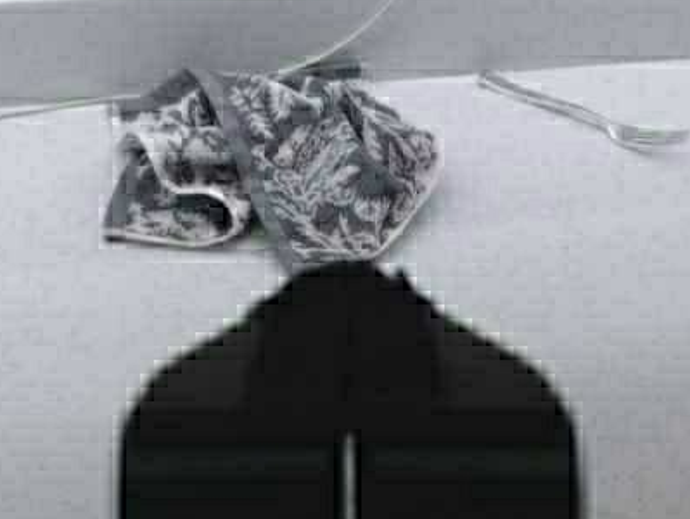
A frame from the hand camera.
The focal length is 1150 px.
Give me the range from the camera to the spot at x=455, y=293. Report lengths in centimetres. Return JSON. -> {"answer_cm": 72.9}
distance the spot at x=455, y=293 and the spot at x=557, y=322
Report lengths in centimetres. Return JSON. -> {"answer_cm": 6.6}
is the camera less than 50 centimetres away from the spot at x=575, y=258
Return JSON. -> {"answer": false}
